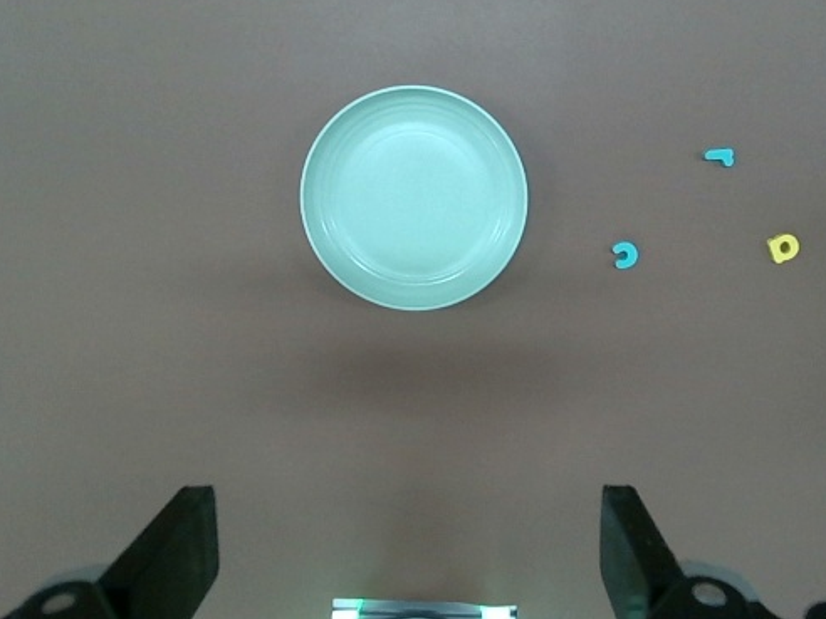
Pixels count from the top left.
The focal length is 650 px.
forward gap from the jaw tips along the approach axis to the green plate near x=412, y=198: 43.0 cm
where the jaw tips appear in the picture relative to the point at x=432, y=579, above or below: above
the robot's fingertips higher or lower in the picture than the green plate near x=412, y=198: lower
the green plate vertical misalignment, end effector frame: 7.4 cm up
